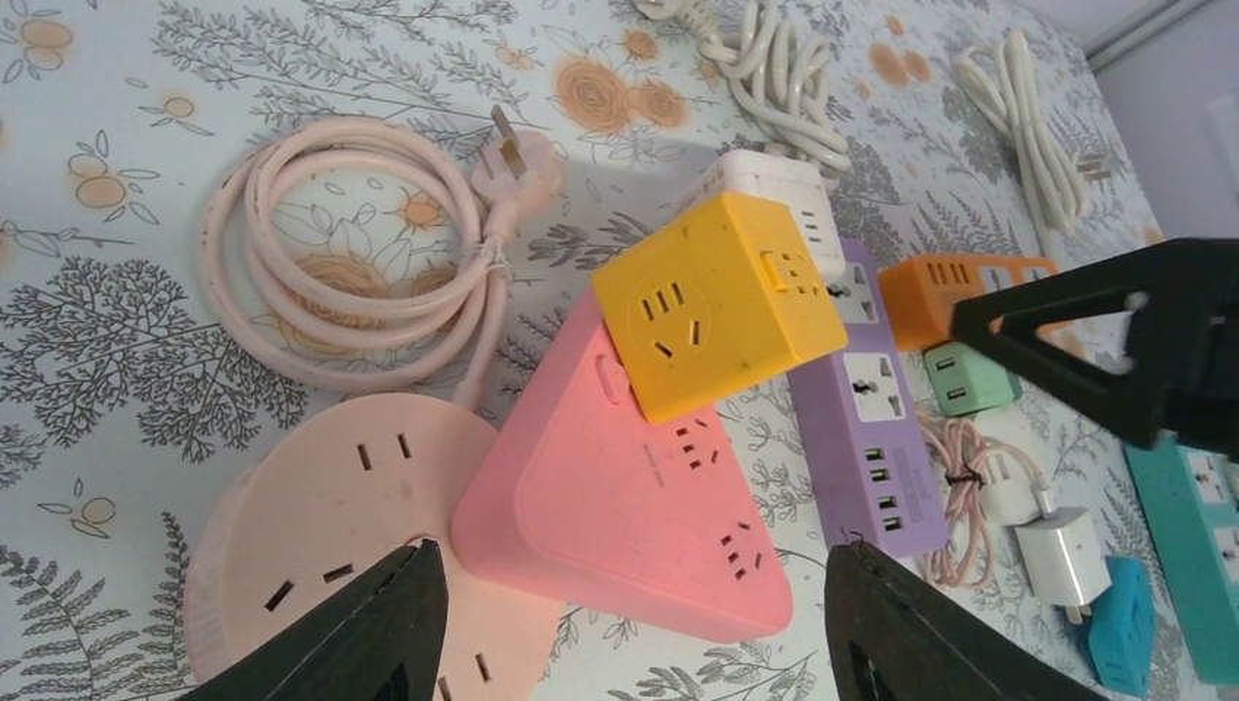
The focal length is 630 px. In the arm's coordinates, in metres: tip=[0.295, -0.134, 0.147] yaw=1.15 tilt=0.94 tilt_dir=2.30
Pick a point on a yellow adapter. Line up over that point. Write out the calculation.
Yellow adapter: at (721, 314)
Going straight down, the gripper lands at: (458, 593)
Offset right in the image ≈ 0.062 m
Offset up in the image ≈ 0.080 m
Image right, in the arm's axes = (cos(yaw), sin(yaw)) = (cos(1.15), sin(1.15)) = (0.408, 0.913)
Image up, in the arm's axes = (-sin(yaw), cos(yaw)) = (-0.913, 0.408)
Move = offset right × image right + offset up × image up = 0.062 × (0.408, 0.913) + 0.080 × (-0.913, 0.408) = (-0.048, 0.089) m
Target = tip + move = (0.295, -0.134) + (-0.048, 0.089) = (0.247, -0.045) m
Distance to move = √((-0.048)² + 0.089²) = 0.101 m
Lined up before moving (within 0.02 m)? 0.101 ≥ 0.02, so no
